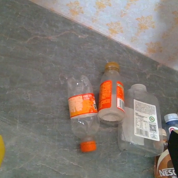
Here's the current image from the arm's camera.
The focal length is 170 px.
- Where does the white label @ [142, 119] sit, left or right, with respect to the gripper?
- Right
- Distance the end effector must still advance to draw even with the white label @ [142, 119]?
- 22.1 cm
